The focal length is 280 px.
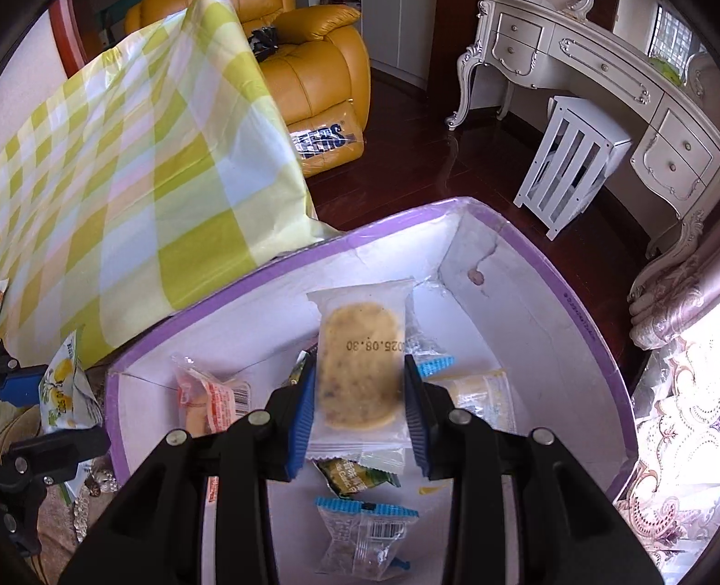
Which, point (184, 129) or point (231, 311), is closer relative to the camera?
point (231, 311)

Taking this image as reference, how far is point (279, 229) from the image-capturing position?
0.148 meters

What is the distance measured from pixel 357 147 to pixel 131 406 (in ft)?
3.250

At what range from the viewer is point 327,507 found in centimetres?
17.1

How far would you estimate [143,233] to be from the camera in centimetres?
15.1

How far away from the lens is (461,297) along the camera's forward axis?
0.877 feet

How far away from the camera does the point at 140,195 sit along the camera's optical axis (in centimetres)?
17.1

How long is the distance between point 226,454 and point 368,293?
0.282 ft

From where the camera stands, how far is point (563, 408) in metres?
0.174

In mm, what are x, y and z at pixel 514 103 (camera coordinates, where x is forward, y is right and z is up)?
(1176, 888, 1089)

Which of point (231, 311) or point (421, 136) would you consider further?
point (421, 136)

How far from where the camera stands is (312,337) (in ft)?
0.862

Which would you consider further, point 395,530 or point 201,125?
point 201,125

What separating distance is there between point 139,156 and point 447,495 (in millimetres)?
431

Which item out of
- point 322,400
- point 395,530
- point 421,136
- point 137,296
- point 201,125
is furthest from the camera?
point 421,136

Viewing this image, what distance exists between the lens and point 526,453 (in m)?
0.060

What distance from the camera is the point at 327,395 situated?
0.105 metres

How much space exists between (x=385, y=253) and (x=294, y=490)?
20.5 centimetres

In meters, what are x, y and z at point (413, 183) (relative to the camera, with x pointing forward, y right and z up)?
(1.016, 0.204, 0.418)

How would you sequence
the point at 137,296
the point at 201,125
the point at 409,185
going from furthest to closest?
1. the point at 409,185
2. the point at 201,125
3. the point at 137,296

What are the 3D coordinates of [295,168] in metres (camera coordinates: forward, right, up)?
(0.155, -0.038, 0.074)

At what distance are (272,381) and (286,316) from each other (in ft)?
0.239

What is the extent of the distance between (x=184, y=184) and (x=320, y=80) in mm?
803
